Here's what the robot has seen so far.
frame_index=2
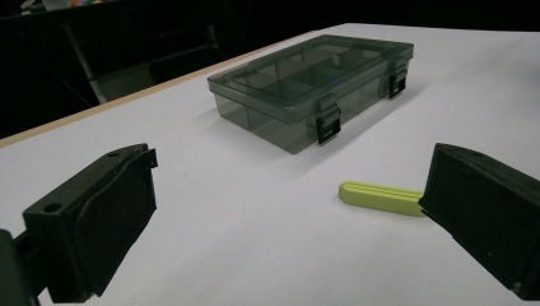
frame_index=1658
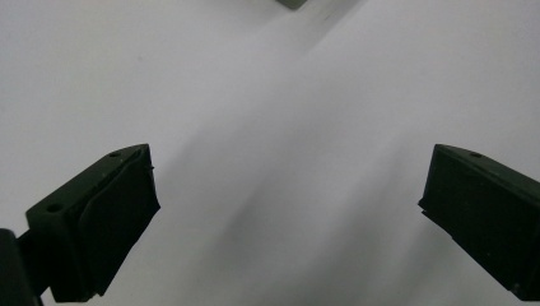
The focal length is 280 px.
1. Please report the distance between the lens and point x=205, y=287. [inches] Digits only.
4.6
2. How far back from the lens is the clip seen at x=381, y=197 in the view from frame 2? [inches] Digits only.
6.8
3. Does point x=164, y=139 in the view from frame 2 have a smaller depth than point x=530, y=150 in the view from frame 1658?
No
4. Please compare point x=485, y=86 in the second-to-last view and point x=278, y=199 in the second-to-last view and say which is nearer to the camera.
point x=278, y=199 in the second-to-last view
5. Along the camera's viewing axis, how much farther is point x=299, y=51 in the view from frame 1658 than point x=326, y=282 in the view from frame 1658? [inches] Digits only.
1.5
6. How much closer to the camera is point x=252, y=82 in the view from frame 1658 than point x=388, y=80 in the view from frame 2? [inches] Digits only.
5.8
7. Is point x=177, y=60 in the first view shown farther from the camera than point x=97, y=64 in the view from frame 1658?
Yes
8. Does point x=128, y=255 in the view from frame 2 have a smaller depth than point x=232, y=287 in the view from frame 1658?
No
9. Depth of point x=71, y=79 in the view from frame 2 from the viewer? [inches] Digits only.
59.5
